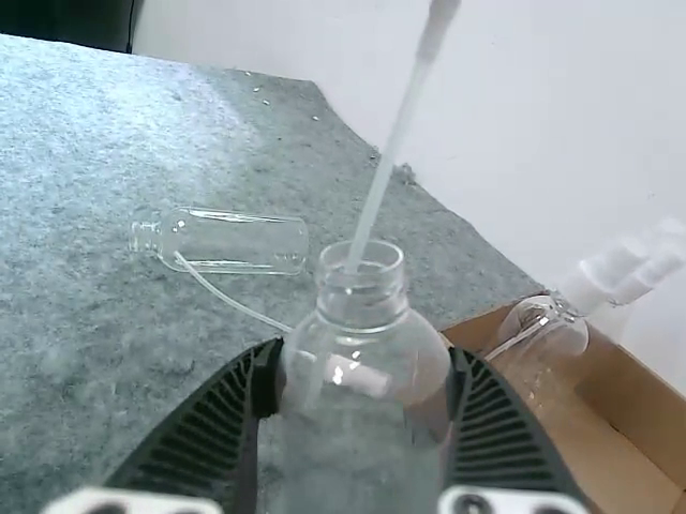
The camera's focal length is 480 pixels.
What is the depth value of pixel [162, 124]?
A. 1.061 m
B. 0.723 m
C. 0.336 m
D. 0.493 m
D. 0.493 m
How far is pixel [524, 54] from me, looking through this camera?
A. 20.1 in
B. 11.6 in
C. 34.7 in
A. 20.1 in
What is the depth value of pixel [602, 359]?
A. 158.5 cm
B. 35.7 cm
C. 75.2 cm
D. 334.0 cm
B. 35.7 cm
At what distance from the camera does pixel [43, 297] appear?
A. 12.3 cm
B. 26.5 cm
B. 26.5 cm
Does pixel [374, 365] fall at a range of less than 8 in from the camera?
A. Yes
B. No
A. Yes
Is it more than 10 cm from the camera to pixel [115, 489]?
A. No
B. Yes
A. No
